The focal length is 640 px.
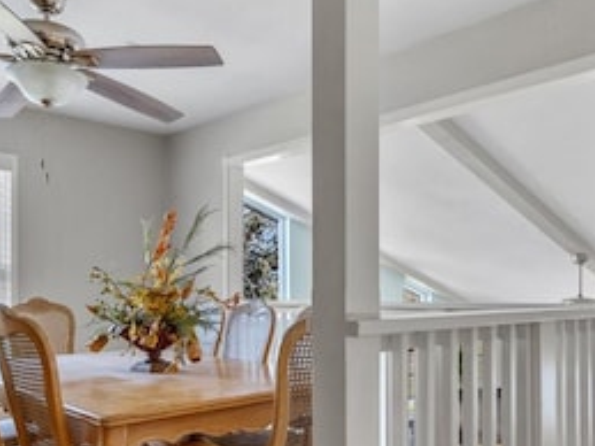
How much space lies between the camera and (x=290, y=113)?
4217 mm

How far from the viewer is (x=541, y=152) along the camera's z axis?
3837mm

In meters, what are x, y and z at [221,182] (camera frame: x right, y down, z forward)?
(-0.54, -0.28, 4.78)

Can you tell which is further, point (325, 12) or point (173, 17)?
point (173, 17)

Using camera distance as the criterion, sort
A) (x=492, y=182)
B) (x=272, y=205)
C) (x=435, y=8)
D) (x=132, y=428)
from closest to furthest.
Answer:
(x=132, y=428)
(x=435, y=8)
(x=492, y=182)
(x=272, y=205)

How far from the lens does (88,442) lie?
1.96 metres

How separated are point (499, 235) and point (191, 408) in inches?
142

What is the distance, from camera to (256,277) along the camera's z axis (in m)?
6.19

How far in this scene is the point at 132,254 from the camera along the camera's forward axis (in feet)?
16.8

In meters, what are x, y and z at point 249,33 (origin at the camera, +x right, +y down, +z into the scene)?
(-0.22, -0.93, 3.29)

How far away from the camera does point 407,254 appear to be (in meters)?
6.19

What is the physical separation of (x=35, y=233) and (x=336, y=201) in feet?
13.1

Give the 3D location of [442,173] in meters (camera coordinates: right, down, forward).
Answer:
(1.04, -0.34, 4.49)

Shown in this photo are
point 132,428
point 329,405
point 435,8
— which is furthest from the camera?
point 435,8

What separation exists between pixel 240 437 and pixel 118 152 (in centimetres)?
303

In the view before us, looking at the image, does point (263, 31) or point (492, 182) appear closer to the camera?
point (263, 31)

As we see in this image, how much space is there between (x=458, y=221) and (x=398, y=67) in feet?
6.42

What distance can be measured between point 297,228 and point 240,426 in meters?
4.34

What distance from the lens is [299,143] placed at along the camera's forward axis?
13.7 ft

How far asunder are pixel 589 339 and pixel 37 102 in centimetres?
236

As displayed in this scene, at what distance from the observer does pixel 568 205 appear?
13.8ft

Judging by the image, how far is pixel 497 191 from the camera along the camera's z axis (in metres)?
4.23
